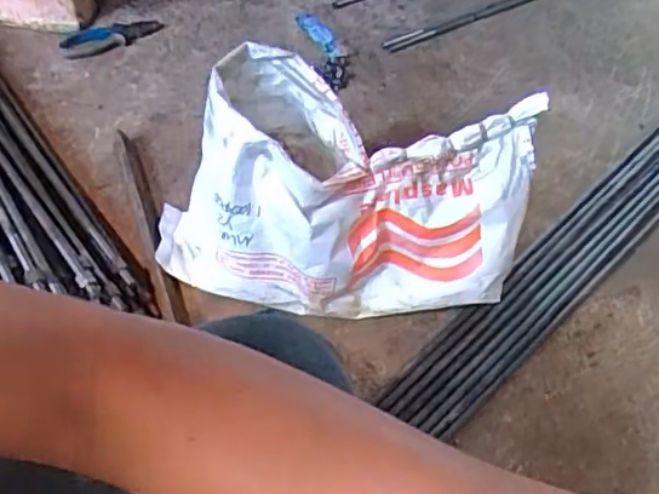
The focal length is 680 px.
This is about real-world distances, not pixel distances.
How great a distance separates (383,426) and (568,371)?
0.660 metres

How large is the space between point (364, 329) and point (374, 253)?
12.0 centimetres

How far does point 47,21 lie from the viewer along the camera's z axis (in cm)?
123.0

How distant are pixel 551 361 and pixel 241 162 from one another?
0.480 m

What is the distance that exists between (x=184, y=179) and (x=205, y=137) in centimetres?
24.5

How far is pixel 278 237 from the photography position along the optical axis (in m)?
0.815

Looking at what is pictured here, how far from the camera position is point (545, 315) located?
0.934 m

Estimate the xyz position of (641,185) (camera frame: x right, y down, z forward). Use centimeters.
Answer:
(50.2, -9.9, 109.5)

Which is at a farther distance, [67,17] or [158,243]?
[67,17]

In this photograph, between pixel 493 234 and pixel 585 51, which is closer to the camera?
pixel 493 234

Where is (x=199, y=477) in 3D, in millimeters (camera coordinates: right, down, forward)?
(-55, 97, 286)

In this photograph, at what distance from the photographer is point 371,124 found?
3.904ft

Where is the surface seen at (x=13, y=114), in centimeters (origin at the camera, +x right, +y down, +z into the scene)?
(-48.9, -20.6, 105.4)

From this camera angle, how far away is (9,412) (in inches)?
10.22

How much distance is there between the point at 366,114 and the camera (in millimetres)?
1185

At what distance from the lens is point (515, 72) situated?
1258 mm

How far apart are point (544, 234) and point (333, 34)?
21.36 inches

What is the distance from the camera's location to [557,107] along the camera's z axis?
120.1cm

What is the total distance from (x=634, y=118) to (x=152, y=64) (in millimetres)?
857

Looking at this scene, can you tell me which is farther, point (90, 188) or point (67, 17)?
point (67, 17)

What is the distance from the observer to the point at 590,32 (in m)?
1.357

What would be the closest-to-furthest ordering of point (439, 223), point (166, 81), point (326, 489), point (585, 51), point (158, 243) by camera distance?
point (326, 489), point (439, 223), point (158, 243), point (166, 81), point (585, 51)

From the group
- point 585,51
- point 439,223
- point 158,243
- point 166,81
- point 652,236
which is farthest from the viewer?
point 585,51
